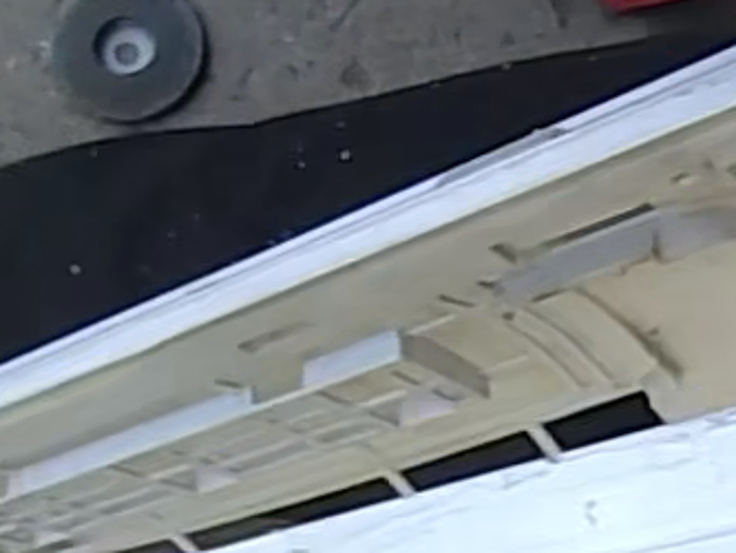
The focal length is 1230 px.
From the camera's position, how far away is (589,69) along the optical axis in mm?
446

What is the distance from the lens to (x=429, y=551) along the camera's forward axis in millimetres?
181

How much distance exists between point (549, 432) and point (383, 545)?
0.659 feet

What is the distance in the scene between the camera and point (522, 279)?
297mm

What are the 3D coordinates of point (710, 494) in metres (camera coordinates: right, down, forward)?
(0.043, 0.027, 0.159)

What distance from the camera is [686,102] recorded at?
8.89 inches

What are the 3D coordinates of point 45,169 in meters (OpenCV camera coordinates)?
(-0.123, -0.041, 0.465)

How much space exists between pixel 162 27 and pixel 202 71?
0.037 metres

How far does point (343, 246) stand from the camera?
264 millimetres

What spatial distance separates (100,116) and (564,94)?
0.399m

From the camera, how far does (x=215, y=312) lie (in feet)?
0.924

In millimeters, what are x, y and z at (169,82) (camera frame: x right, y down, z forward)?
(-126, -122, 770)

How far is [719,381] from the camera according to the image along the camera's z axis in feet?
1.155

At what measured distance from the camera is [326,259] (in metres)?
0.266

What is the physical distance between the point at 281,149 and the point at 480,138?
0.232 ft

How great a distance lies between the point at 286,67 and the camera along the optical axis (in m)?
0.786

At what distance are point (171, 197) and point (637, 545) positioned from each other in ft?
0.978
